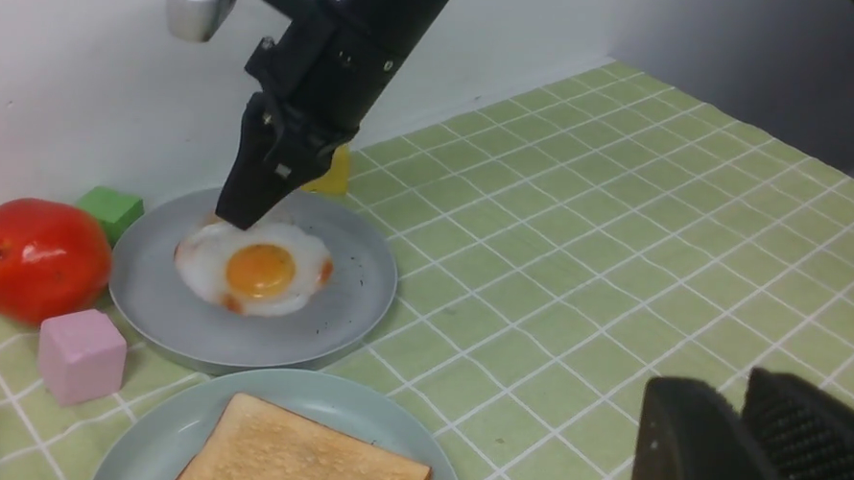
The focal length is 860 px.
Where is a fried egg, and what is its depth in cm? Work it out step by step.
Location: (255, 269)
Edge pixels: (179, 272), (331, 258)
Span in pixels = sqrt((331 - 179)^2 + (272 - 258)^2) = 153 px
Real span ≈ 10.4 cm
Distance = focal length * real span / span in pixels = 860 * 10.4 / 153 = 58.5 cm
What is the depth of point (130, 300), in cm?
58.5
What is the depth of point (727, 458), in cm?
9.0
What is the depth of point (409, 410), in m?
0.55
